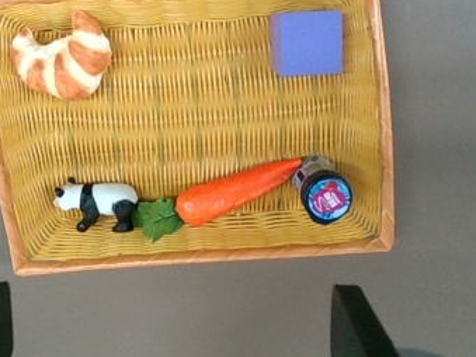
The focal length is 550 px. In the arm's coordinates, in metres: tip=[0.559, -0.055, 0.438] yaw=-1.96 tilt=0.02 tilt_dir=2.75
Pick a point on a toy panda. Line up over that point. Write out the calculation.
Toy panda: pixel (96, 203)
Where the gripper would land: (196, 126)
Offset right in the picture ≈ -0.109 m
Offset up in the picture ≈ -0.077 m
Picture right, in the arm's axes = (cos(yaw), sin(yaw)) = (cos(-1.96), sin(-1.96)) = (-0.379, -0.925)
Picture up, in the arm's axes = (-sin(yaw), cos(yaw)) = (0.925, -0.379)
Move = offset right × picture right + offset up × picture up = -0.109 × (-0.379, -0.925) + (-0.077) × (0.925, -0.379) = (-0.030, 0.130) m
New position = tip + move = (0.559, -0.055) + (-0.030, 0.130) = (0.529, 0.075) m
Distance to move = √((-0.030)² + 0.130²) = 0.133 m
Lined up before moving (within 0.02 m)? 0.133 ≥ 0.02, so no
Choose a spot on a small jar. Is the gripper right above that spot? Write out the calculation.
Small jar: pixel (326, 194)
Where the gripper would land: (196, 126)
Offset right in the picture ≈ 0.125 m
Offset up in the picture ≈ -0.058 m
Picture right, in the arm's axes = (cos(yaw), sin(yaw)) = (cos(-1.96), sin(-1.96)) = (-0.379, -0.925)
Picture up, in the arm's axes = (-sin(yaw), cos(yaw)) = (0.925, -0.379)
Move = offset right × picture right + offset up × picture up = 0.125 × (-0.379, -0.925) + (-0.058) × (0.925, -0.379) = (-0.101, -0.094) m
New position = tip + move = (0.559, -0.055) + (-0.101, -0.094) = (0.458, -0.149) m
Distance to move = √((-0.101)² + (-0.094)²) = 0.138 m
Lined up (within 0.02 m)? 0.138 ≥ 0.02, so no
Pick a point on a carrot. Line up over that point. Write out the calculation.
Carrot: pixel (235, 191)
Where the gripper would land: (196, 126)
Offset right in the picture ≈ 0.040 m
Offset up in the picture ≈ -0.068 m
Picture right, in the arm's axes = (cos(yaw), sin(yaw)) = (cos(-1.96), sin(-1.96)) = (-0.379, -0.925)
Picture up, in the arm's axes = (-sin(yaw), cos(yaw)) = (0.925, -0.379)
Move = offset right × picture right + offset up × picture up = 0.040 × (-0.379, -0.925) + (-0.068) × (0.925, -0.379) = (-0.078, -0.011) m
New position = tip + move = (0.559, -0.055) + (-0.078, -0.011) = (0.481, -0.066) m
Distance to move = √((-0.078)² + (-0.011)²) = 0.079 m
Lined up before moving (within 0.02 m)? 0.079 ≥ 0.02, so no
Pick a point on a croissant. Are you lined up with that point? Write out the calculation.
Croissant: pixel (61, 54)
Where the gripper would land: (196, 126)
Offset right in the picture ≈ -0.133 m
Offset up in the picture ≈ 0.082 m
Picture right, in the arm's axes = (cos(yaw), sin(yaw)) = (cos(-1.96), sin(-1.96)) = (-0.379, -0.925)
Picture up, in the arm's axes = (-sin(yaw), cos(yaw)) = (0.925, -0.379)
Move = offset right × picture right + offset up × picture up = -0.133 × (-0.379, -0.925) + 0.082 × (0.925, -0.379) = (0.126, 0.092) m
New position = tip + move = (0.559, -0.055) + (0.126, 0.092) = (0.685, 0.037) m
Distance to move = √(0.126² + 0.092²) = 0.156 m
Lined up (within 0.02 m)? 0.156 ≥ 0.02, so no
